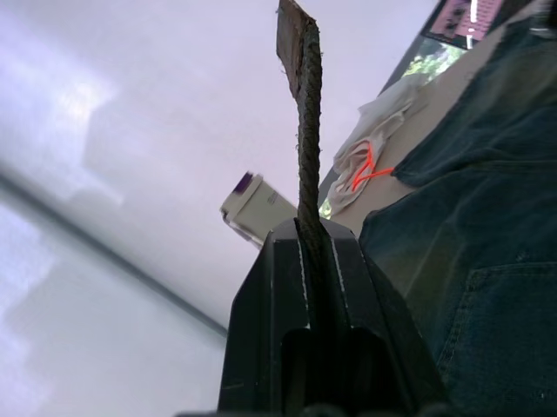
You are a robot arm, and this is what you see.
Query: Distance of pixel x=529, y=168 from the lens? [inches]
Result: 10 in.
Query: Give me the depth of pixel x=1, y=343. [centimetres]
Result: Looks like 65 cm.
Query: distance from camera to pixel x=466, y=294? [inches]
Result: It's about 10 in away.
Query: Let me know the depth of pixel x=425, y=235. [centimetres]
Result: I'd say 33 cm.
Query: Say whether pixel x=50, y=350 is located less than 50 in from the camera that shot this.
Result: yes
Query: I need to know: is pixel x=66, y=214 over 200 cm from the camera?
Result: no
